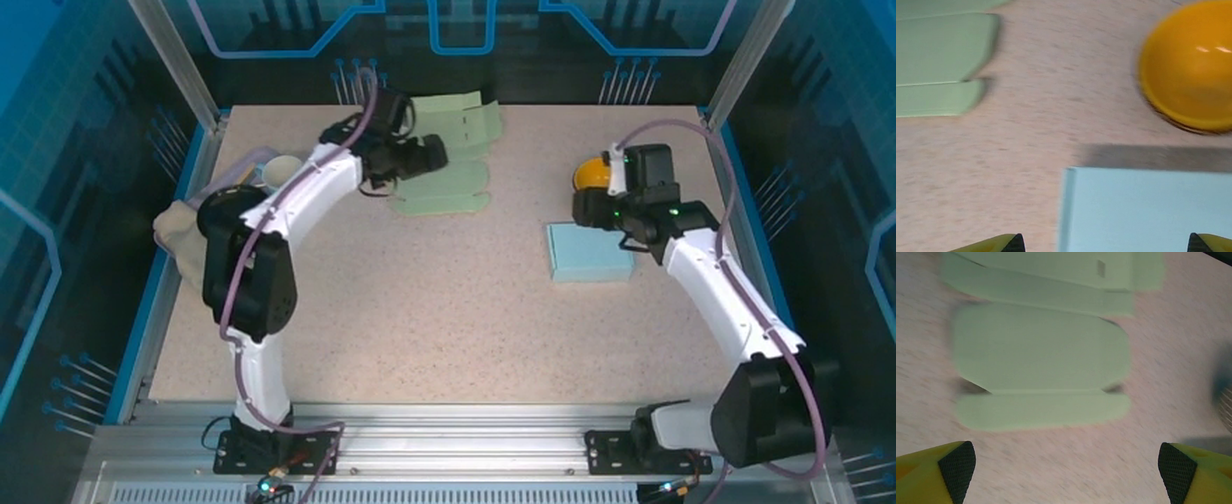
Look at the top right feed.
**Please say if the blue box @ (1160,244) is on the left or right of the tool.**
Right.

**wrist camera: gripper needs up or down to point at the orange bowl @ (1217,61)?**
Up.

**Can you tell how far the blue box @ (1160,244) is from the camera?**
21.9 cm.

**what is distance of the orange bowl @ (1217,61) to the camera**
25.3 cm.

